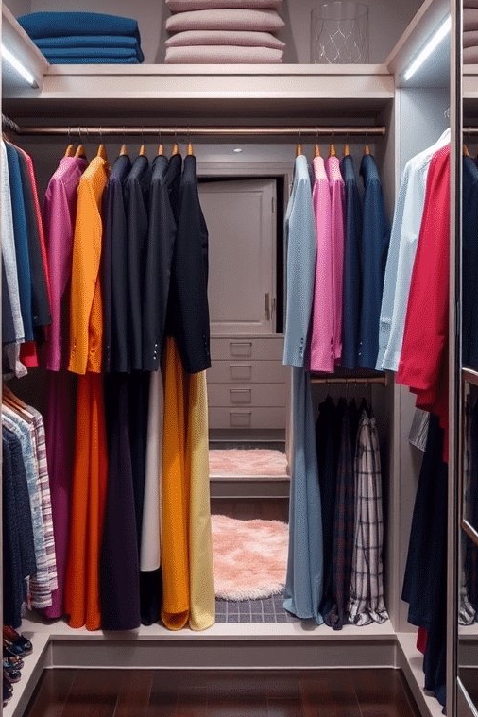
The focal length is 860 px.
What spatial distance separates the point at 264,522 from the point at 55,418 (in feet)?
3.15

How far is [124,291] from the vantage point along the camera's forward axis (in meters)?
2.85

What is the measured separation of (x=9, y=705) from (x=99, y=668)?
57 centimetres

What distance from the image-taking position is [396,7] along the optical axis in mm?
3382

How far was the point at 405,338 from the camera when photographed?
7.98 feet

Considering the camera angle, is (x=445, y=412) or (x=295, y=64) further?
(x=295, y=64)

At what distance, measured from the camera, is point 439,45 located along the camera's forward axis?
8.41 feet

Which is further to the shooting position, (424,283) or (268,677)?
(268,677)

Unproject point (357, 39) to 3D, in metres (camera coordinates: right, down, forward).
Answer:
(0.45, -1.21, 3.23)

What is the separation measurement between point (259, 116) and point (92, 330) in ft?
3.70

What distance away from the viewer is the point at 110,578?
9.94 ft

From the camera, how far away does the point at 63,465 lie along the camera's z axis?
3108mm

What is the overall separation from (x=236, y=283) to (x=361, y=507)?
971 millimetres

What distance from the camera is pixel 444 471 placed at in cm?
266

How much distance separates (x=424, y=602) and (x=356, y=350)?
0.86 metres

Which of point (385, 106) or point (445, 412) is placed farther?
point (385, 106)

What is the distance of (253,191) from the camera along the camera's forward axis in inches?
131

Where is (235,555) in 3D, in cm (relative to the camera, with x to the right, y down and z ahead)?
(-1, 79, 350)

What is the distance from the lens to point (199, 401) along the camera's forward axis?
3081 mm

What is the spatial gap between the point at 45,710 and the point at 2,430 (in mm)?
974

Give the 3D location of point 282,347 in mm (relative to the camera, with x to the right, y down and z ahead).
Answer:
(168, -46, 3321)
